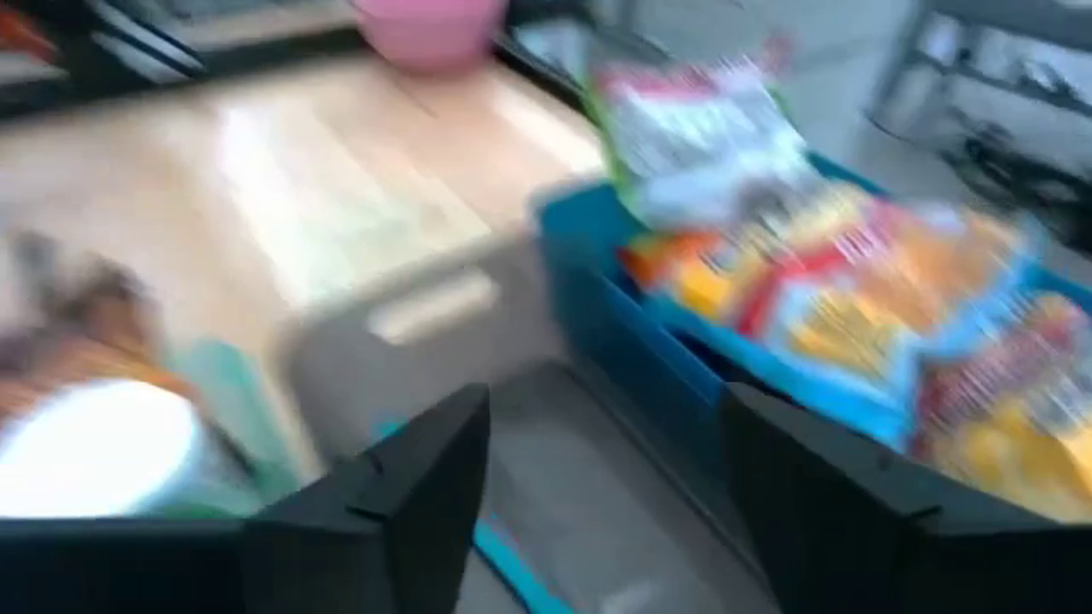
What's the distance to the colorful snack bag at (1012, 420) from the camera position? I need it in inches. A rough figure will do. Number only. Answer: 7
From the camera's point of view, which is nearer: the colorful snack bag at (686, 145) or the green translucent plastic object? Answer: green translucent plastic object
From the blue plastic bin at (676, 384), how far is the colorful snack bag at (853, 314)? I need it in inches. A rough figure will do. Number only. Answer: 3
